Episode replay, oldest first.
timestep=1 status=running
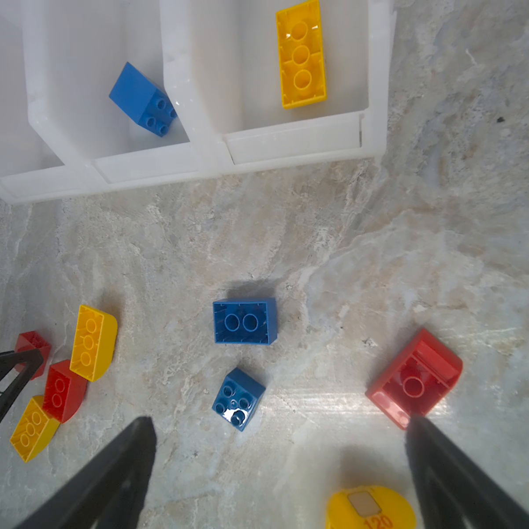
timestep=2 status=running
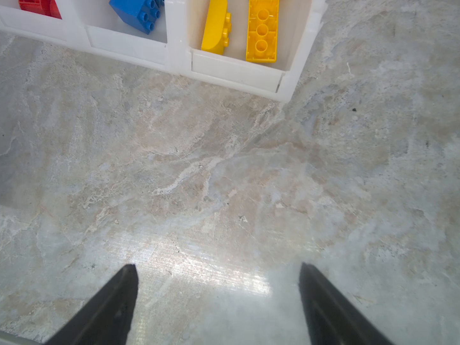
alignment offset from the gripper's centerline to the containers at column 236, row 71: 20 mm to the right, then 61 mm up
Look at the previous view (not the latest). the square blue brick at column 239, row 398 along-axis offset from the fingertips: 108 mm
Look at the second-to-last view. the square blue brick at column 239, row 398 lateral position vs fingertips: 32 mm to the left
